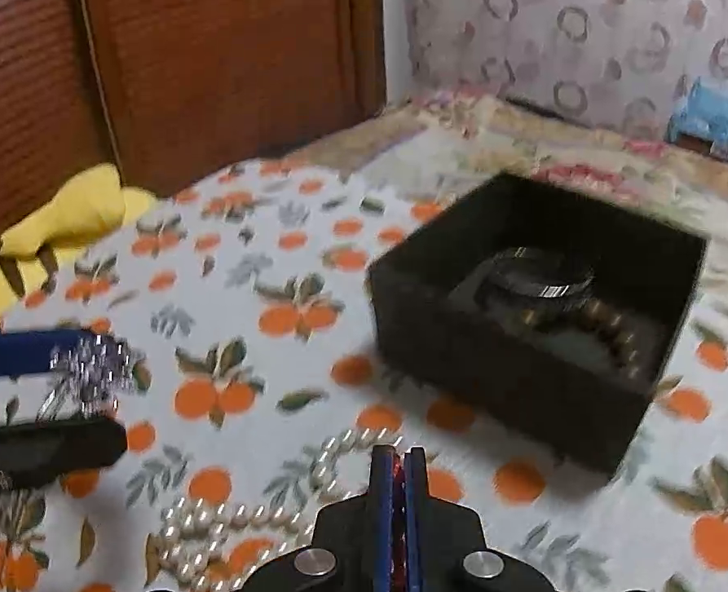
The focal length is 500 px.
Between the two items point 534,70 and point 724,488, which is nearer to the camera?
point 724,488

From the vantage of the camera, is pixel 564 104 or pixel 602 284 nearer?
pixel 602 284

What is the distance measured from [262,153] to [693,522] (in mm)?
1114

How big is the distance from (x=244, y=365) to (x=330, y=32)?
1203 millimetres

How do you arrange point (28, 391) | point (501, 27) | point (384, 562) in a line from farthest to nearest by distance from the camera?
point (501, 27) > point (28, 391) > point (384, 562)

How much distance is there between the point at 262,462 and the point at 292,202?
0.24 m

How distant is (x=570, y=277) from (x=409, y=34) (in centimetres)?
223.9

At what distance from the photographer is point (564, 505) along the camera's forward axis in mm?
177

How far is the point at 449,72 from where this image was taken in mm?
2145

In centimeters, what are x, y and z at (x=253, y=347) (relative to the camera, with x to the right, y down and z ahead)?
(-6.1, 2.8, 27.0)

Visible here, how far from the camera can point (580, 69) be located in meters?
1.78

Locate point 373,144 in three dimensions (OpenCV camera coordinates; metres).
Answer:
(0.019, -0.348, 1.122)

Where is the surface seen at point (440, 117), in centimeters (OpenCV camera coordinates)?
(20.1, -48.8, 129.4)

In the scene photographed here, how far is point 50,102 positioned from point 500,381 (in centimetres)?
90.9

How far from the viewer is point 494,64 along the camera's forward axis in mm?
1993

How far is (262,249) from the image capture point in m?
0.35

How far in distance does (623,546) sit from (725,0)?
2039 millimetres

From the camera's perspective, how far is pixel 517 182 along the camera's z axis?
0.28 meters

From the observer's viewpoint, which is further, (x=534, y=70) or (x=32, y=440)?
(x=534, y=70)

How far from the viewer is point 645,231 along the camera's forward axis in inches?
9.47

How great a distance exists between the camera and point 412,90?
7.598ft

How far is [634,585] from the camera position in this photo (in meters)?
0.14

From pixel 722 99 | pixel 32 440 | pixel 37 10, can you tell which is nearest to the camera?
pixel 32 440
